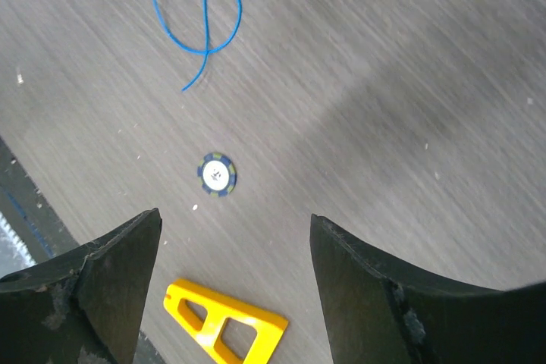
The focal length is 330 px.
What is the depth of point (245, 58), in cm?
26.2
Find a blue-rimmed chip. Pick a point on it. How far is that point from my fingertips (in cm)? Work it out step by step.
Where the fingertips would meet: at (233, 220), depth ≈ 14.9 cm
Blue-rimmed chip: at (217, 170), depth ≈ 29.7 cm
Forward = object depth - fingertip depth = 29.7 - 14.9 = 14.8 cm
Right of the fingertips ≈ -1.8 cm
Down from the fingertips ≈ -2.8 cm
Straight-line distance = √(forward² + right² + down²) = √(14.8² + (-1.8)² + (-2.8)²) = 15.2 cm
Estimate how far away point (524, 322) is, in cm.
4.3
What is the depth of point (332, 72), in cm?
23.6
